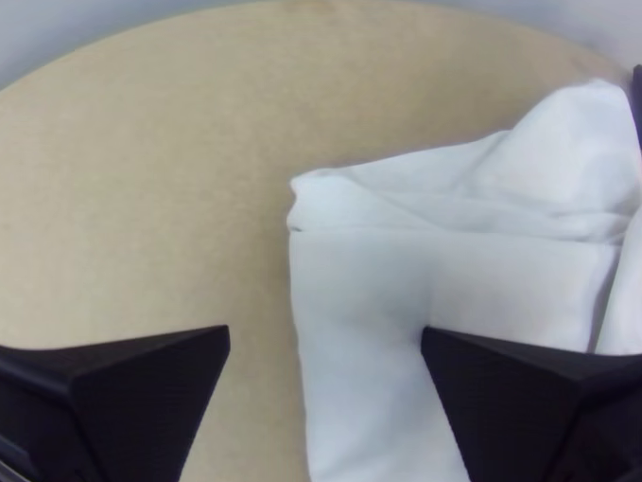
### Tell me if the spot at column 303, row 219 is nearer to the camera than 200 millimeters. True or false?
True.

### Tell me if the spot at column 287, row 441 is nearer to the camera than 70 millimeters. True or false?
False.

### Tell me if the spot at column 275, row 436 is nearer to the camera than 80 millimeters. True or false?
False.

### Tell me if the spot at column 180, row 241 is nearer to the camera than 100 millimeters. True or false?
False.

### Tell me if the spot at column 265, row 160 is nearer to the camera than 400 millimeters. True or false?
True.

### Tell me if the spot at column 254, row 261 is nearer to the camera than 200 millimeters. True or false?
True.

